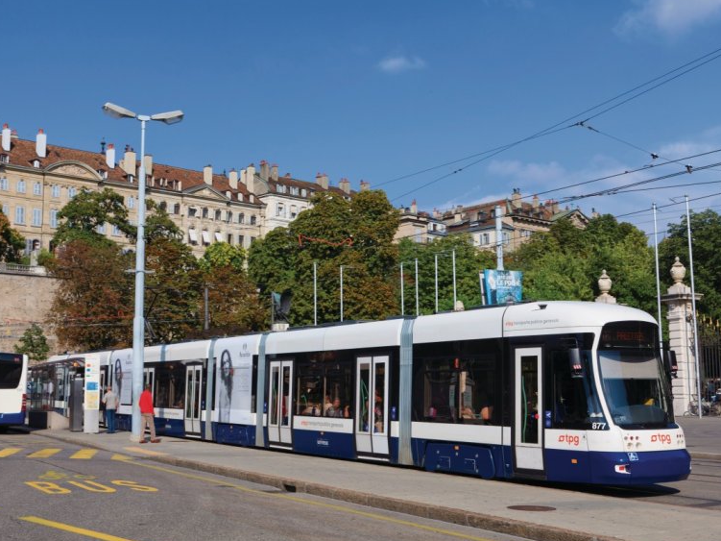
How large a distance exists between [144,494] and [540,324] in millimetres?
6906

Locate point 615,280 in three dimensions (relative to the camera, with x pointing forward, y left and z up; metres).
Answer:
(65.17, -17.68, -0.67)

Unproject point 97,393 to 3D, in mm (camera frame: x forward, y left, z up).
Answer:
(31042, 8689, -4060)

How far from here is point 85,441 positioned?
1058 inches

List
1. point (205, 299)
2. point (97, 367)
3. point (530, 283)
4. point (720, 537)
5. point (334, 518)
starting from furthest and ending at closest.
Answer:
point (530, 283)
point (205, 299)
point (97, 367)
point (334, 518)
point (720, 537)

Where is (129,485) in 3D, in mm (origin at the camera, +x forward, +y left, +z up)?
(15109, 3720, -3457)

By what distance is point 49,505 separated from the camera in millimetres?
12272

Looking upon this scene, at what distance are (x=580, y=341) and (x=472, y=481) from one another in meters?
3.18

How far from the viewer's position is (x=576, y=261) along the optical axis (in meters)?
73.0

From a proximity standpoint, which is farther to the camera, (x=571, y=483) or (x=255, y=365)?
(x=255, y=365)

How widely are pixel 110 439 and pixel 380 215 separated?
50282 mm

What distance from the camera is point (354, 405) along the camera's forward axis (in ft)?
66.9

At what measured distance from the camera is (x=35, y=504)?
40.6ft

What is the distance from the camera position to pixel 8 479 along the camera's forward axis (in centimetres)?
1589

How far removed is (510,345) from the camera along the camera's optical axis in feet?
53.4

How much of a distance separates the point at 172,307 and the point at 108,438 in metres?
39.7

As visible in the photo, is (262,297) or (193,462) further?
(262,297)

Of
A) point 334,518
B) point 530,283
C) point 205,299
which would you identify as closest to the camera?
point 334,518

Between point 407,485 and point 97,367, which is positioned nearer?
point 407,485

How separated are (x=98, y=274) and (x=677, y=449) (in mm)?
59165

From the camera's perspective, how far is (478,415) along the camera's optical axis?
16.7 metres

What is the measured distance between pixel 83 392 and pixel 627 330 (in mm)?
22118

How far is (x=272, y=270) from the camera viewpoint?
78.4 m
